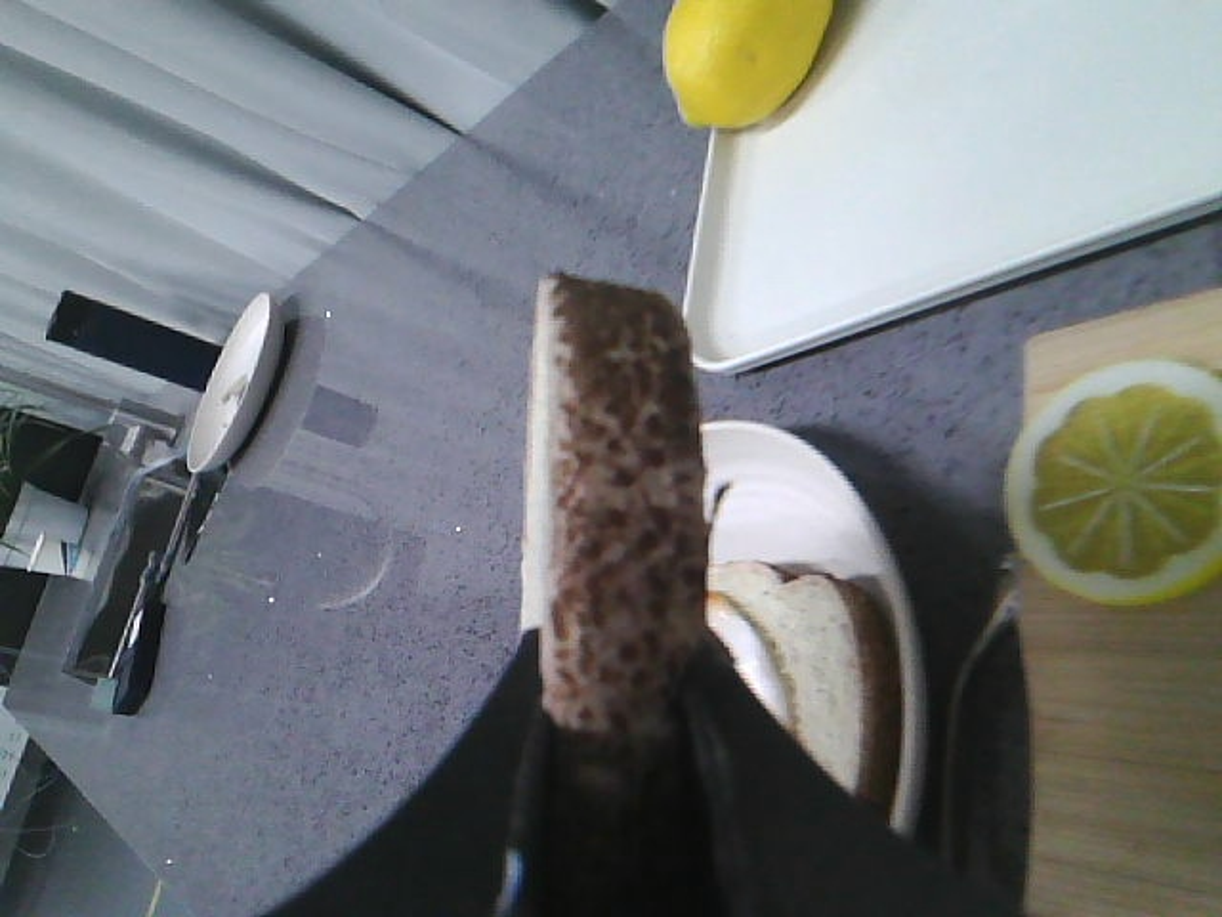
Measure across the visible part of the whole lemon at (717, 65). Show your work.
Actual size ≈ 6.1 cm
Endpoints: (663, 65), (812, 65)
Apparent size = 812 - 663 = 149 px
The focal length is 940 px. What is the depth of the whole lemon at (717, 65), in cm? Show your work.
Distance = focal length · actual size / apparent size = 940 · 6.1 / 149 = 38.5 cm
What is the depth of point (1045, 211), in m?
0.277
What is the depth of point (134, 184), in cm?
95.9
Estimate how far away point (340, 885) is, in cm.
6.5
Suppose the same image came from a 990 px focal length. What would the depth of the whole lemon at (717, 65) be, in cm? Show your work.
Distance = focal length · actual size / apparent size = 990 · 6.1 / 149 = 40.5 cm
